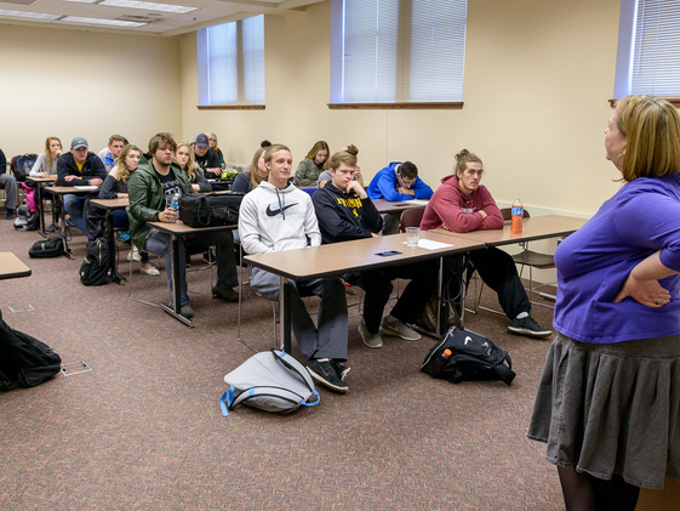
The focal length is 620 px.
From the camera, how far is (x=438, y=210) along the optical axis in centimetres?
449

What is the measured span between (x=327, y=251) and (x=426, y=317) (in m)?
1.13

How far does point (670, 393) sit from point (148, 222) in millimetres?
4001

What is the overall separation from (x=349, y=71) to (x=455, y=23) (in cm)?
182

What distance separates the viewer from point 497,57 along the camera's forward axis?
6.05 m

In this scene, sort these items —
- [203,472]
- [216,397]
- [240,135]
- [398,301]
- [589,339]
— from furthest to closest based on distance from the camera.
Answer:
[240,135] > [398,301] > [216,397] > [203,472] > [589,339]

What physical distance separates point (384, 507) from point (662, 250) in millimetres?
1479

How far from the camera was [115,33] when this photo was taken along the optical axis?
1112 cm

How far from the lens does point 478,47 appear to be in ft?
20.4

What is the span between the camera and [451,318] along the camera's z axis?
462cm

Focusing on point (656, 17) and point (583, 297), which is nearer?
point (583, 297)

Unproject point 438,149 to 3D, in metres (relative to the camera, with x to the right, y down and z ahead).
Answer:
(1.09, -1.17, 6.81)

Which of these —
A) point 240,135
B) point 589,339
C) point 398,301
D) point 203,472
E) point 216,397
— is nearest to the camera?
point 589,339

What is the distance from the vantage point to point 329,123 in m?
8.27

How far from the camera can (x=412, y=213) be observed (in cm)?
494

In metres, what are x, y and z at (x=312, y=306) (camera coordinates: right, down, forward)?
(-0.23, 0.42, 5.14)

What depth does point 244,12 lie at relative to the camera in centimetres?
882

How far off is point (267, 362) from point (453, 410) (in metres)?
1.04

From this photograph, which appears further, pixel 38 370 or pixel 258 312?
pixel 258 312

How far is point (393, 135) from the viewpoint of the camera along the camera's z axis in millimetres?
7345

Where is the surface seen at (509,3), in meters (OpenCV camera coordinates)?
(1.63, -2.43, 5.87)

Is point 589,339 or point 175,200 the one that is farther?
point 175,200

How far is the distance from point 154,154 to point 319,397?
2797 mm
